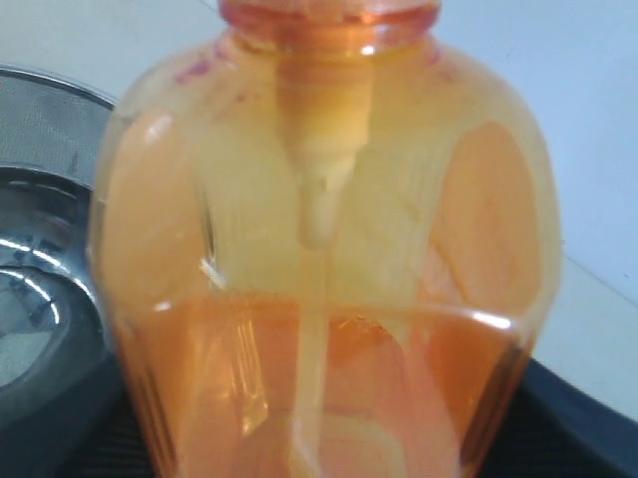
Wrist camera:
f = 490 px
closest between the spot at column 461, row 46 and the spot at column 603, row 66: spot at column 603, row 66
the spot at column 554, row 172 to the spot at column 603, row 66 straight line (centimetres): 9
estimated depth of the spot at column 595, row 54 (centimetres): 33
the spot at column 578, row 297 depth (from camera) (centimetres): 40
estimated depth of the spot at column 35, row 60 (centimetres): 37
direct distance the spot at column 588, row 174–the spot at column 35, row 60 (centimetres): 43
